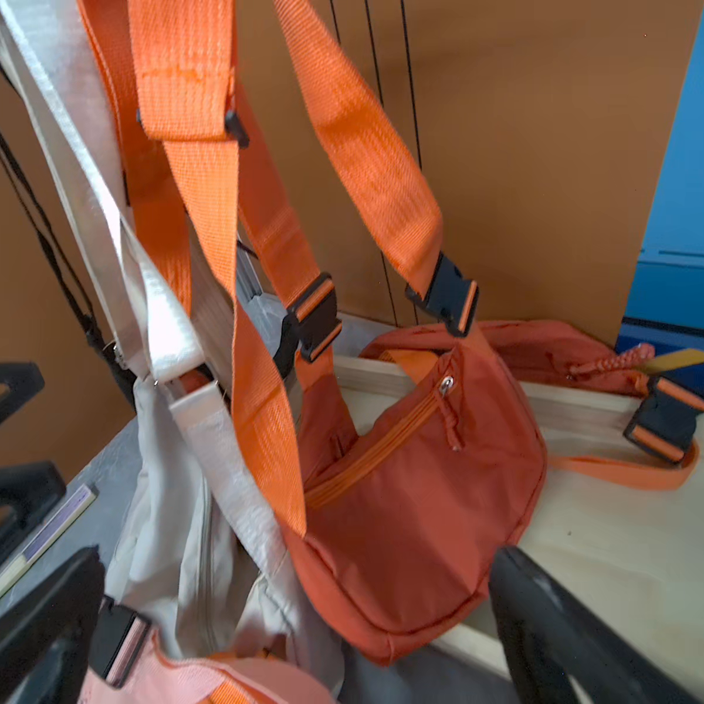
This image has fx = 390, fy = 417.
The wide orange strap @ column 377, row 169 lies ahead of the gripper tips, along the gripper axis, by 15.8 centimeters.
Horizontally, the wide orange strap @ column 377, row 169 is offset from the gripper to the right.
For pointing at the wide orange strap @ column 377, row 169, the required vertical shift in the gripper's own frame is up.
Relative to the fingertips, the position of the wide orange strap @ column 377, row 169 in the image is higher.
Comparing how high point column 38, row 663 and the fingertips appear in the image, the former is lower.
